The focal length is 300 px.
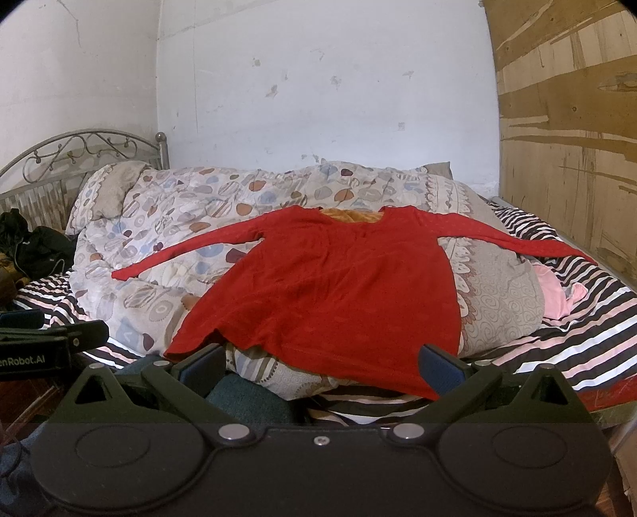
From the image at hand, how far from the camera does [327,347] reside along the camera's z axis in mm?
305

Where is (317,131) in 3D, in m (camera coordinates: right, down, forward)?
(-0.027, -0.876, 1.672)

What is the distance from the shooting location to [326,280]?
15.32 inches

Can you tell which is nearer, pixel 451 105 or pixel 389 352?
pixel 389 352

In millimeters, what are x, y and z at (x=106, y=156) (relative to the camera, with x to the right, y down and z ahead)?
(-1352, -746, 1396)

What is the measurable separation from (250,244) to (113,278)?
35.9 centimetres

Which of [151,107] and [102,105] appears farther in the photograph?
[151,107]

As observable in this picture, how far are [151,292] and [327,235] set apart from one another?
1.227ft

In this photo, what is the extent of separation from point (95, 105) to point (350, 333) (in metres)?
2.025

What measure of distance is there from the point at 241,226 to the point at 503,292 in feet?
1.992

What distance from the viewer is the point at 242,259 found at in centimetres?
54.4

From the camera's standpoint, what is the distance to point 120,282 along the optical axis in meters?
0.573

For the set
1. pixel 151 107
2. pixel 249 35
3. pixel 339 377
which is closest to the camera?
pixel 339 377

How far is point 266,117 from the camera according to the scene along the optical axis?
1698mm

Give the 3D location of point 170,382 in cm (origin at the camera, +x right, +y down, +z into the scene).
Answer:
(-4.4, 3.2, 7.5)

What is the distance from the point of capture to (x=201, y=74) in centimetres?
163.6

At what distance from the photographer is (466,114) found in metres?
1.419

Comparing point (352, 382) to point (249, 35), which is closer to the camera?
point (352, 382)

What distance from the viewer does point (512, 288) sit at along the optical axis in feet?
1.208

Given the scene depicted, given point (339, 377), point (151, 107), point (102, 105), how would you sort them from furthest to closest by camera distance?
point (151, 107), point (102, 105), point (339, 377)

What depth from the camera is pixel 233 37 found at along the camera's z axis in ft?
4.874

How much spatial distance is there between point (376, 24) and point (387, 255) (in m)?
1.740

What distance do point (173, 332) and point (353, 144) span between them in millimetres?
1589
